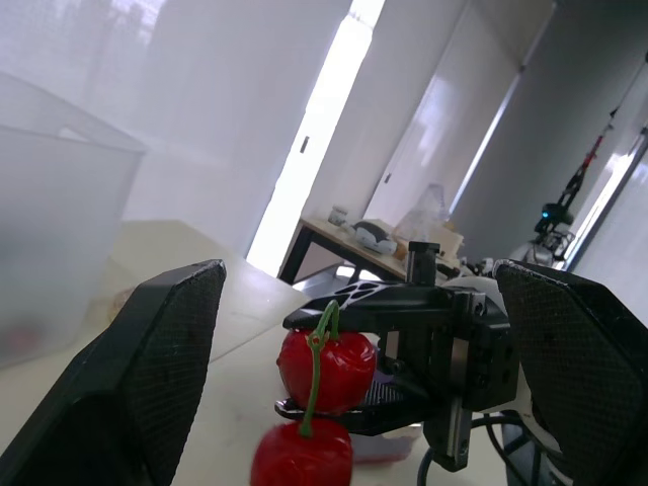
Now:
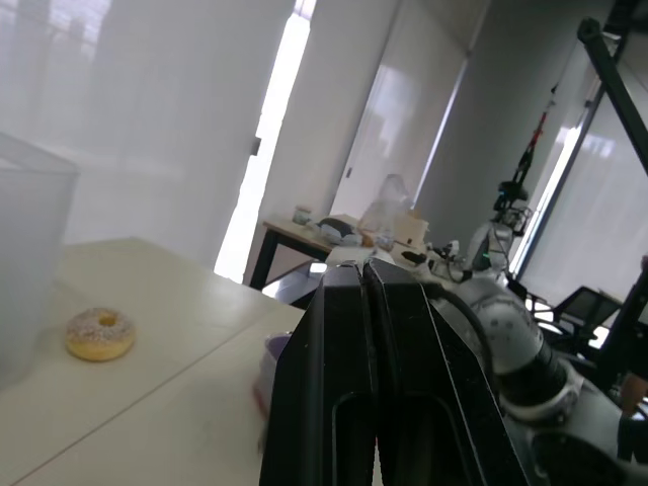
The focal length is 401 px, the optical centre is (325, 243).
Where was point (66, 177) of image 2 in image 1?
[132, 155]
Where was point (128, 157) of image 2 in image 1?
[178, 142]
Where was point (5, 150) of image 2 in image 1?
[76, 124]
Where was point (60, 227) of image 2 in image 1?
[120, 203]
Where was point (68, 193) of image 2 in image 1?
[132, 171]
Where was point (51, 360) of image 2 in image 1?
[95, 332]
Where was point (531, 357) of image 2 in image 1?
moved
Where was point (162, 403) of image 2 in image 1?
hidden
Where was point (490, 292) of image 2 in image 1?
moved
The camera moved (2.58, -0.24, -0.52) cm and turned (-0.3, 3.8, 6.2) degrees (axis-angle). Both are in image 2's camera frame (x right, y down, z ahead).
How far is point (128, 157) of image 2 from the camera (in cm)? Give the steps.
In image 1: (178, 142)
Lens distortion: small
Corrected for the turn = (178, 142) rotated by (0.3, -3.8, -6.2) degrees = (136, 155)
Parallax in x = 136 - 128 = 8 px, too small to triangulate
Depth ~ 93.1 cm
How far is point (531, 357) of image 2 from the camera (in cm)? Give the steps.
In image 1: it moved, so can't triangulate
Depth ~ 30.4 cm
